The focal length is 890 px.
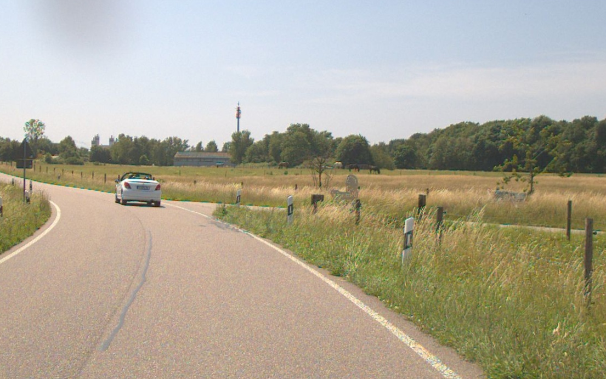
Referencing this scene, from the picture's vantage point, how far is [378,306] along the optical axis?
11.2m

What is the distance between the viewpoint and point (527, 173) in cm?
3881

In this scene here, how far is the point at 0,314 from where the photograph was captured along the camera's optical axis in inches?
415

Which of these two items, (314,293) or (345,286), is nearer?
(314,293)

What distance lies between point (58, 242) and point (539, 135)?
23.6 m

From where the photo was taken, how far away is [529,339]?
24.4 ft

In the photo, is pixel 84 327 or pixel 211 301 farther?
pixel 211 301

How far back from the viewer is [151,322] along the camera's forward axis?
31.7ft

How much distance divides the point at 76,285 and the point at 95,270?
7.13 feet

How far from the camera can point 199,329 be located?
30.6 feet

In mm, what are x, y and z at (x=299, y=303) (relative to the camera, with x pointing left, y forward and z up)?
(46, 11514, -1399)

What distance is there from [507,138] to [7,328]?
3254 centimetres

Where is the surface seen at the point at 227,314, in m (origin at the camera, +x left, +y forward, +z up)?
(0.88, 10.31, -1.39)

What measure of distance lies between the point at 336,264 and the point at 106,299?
4.83 metres

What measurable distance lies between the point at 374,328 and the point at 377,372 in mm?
2226

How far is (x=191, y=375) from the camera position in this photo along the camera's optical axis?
7.16 meters

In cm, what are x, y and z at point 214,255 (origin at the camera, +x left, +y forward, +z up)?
(184, 1829, -130)

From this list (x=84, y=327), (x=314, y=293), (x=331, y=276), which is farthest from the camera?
(x=331, y=276)

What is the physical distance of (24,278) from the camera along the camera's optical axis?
14362 millimetres

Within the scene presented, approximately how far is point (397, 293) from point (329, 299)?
107cm

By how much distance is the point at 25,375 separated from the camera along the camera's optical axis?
711 centimetres

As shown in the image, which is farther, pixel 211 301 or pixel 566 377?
pixel 211 301

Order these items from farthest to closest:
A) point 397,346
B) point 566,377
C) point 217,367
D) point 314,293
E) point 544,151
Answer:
point 544,151, point 314,293, point 397,346, point 217,367, point 566,377
